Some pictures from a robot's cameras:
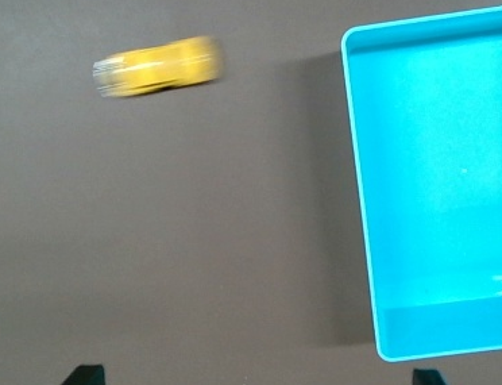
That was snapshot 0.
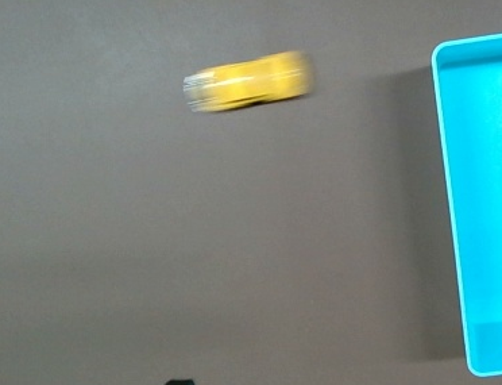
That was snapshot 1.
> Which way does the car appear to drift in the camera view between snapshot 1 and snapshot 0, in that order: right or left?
Left
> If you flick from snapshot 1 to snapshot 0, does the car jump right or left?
Left
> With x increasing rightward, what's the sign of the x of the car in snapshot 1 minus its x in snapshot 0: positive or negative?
Positive
